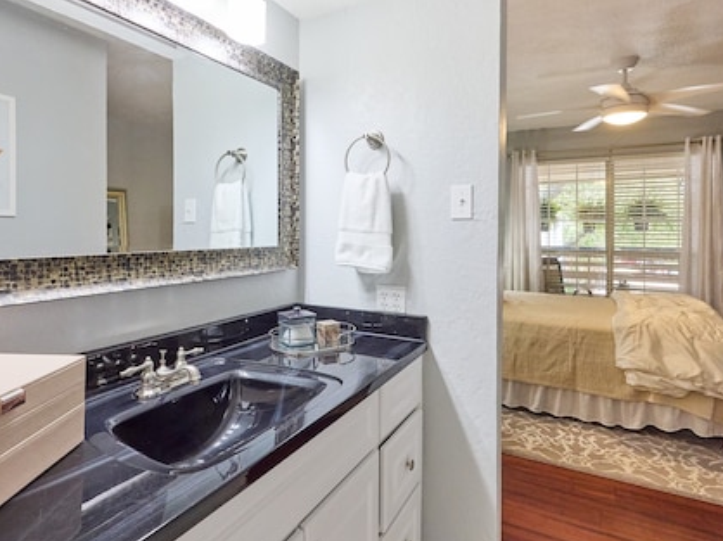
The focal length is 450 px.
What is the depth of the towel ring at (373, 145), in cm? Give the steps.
Edge pixels: (343, 157), (392, 157)
Physical size ≈ 18.6 cm
Size in the image = 392 - 343 = 49 px
Distance from the camera = focal length · physical size / size in the image = 450 · 18.6 / 49 = 170.8 cm
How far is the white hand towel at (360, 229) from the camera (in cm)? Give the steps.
Edge pixels: (364, 173), (363, 273)
Physical size ≈ 36.4 cm
Size in the image = √((364 - 363)² + (273 - 173)²) = 100 px
Distance from the camera = focal length · physical size / size in the image = 450 · 36.4 / 100 = 163.8 cm
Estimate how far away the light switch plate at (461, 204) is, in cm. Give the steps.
Edge pixels: (461, 184), (461, 220)
Physical size ≈ 12.6 cm
Size in the image = 220 - 184 = 36 px
Distance from the camera = focal length · physical size / size in the image = 450 · 12.6 / 36 = 157.5 cm
